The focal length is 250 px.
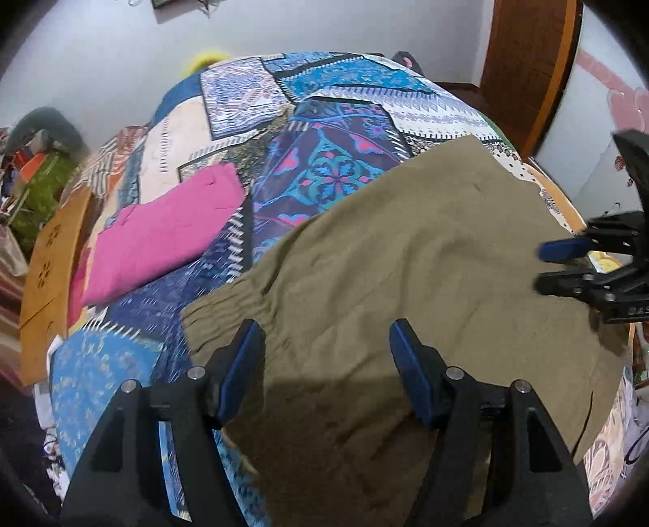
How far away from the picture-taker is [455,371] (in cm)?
7.2

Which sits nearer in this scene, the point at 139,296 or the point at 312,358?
the point at 312,358

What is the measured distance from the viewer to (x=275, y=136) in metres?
0.294

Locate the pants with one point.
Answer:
(406,276)

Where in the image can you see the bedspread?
(333, 162)

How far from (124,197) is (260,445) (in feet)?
1.640

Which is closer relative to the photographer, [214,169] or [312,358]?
[312,358]

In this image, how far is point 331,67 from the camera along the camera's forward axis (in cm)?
44.6

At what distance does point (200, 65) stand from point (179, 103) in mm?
894

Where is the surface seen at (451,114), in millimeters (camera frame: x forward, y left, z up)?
(328, -213, 247)

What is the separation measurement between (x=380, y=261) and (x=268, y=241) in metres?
0.108

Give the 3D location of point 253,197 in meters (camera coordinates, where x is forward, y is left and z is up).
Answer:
(0.251, 0.077, 0.068)

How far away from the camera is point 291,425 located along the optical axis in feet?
0.310

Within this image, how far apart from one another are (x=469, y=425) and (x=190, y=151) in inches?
19.67

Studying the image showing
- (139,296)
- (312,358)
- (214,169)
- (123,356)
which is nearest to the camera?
(312,358)

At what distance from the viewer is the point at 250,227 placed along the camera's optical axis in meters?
0.231

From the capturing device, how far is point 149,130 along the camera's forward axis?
0.438 meters

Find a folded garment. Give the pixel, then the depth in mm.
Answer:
(162, 235), 247 mm

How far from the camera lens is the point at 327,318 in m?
0.129

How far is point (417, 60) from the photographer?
131.2 cm
